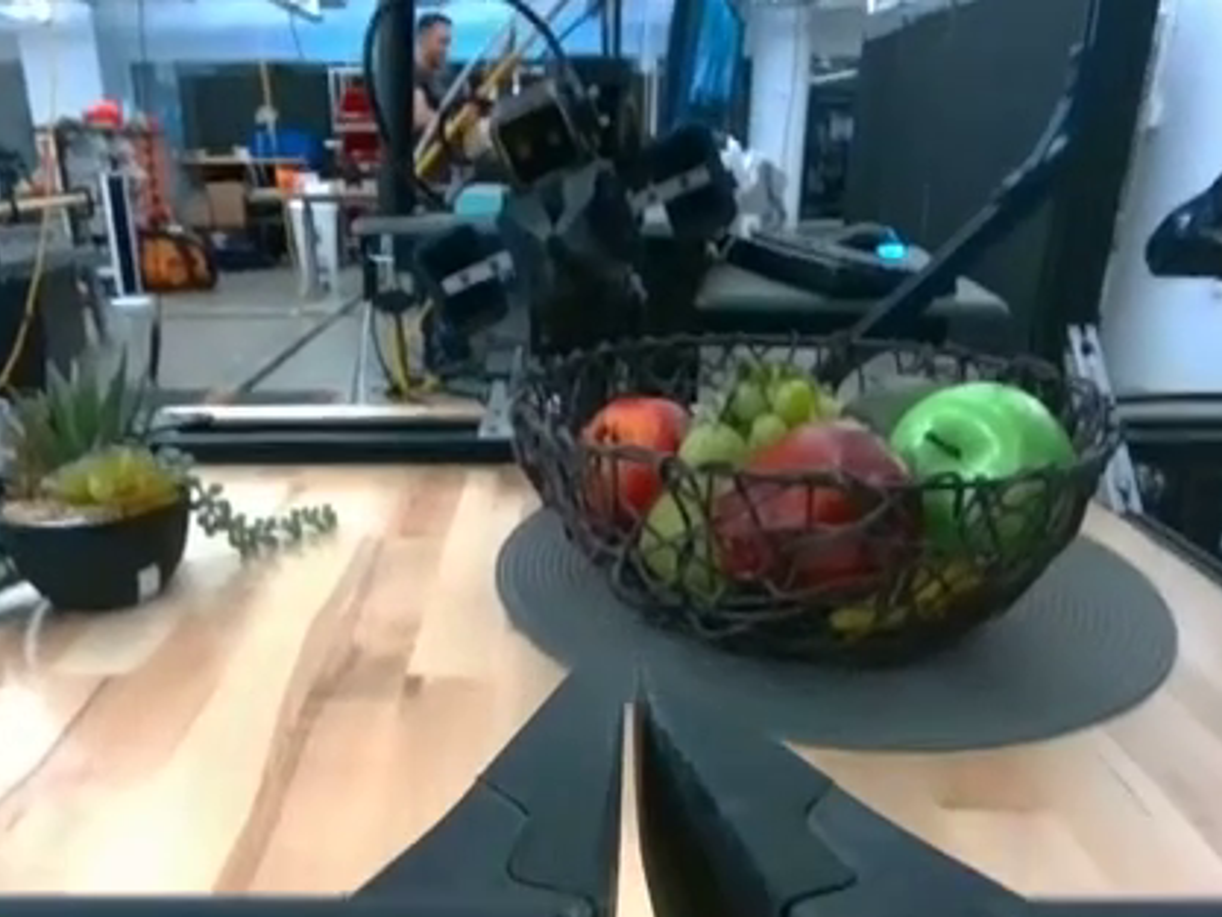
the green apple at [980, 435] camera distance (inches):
17.4
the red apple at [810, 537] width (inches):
3.3
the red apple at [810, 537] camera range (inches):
16.6
